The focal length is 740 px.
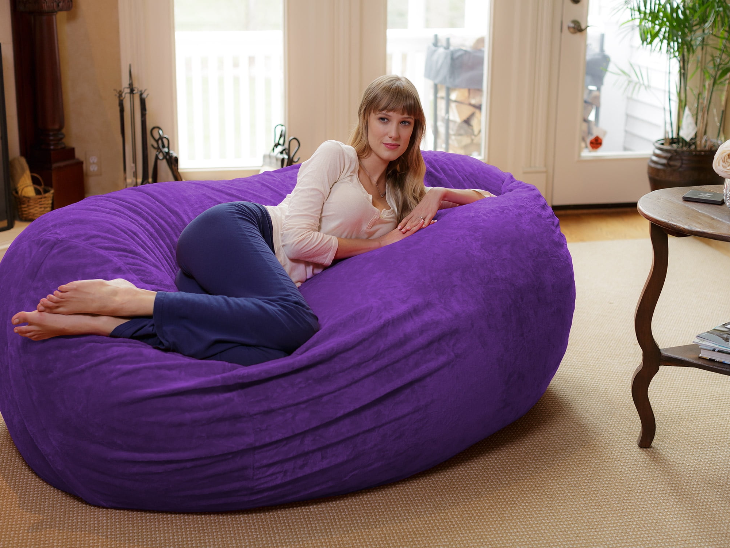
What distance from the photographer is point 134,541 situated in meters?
1.63

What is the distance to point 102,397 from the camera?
5.19ft

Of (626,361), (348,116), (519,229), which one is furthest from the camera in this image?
(348,116)

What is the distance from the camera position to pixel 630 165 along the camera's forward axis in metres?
4.72

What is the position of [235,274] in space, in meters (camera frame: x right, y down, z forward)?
(-0.34, 0.00, 1.90)

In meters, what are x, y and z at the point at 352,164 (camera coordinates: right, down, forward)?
(-0.04, -0.33, 2.26)

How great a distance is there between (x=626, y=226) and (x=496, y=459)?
2.81 metres

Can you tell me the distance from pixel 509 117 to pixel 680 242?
1247mm

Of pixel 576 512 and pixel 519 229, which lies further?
pixel 519 229

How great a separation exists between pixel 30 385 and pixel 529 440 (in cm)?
131

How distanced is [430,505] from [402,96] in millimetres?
1153

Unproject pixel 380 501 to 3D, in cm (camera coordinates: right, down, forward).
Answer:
(4, 55, 180)

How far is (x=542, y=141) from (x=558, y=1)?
820 mm

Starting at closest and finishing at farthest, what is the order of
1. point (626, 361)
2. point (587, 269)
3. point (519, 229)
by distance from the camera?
point (519, 229), point (626, 361), point (587, 269)

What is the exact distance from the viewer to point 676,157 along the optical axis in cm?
415

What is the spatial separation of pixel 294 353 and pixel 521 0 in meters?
3.34

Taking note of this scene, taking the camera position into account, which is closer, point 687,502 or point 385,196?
point 687,502

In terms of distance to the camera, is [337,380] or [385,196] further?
[385,196]

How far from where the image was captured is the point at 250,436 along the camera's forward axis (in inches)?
63.4

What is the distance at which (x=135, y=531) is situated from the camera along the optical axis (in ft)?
5.46

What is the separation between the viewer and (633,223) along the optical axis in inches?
176

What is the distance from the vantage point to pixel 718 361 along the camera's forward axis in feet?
6.16

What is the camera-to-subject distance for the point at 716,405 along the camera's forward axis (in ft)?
7.57
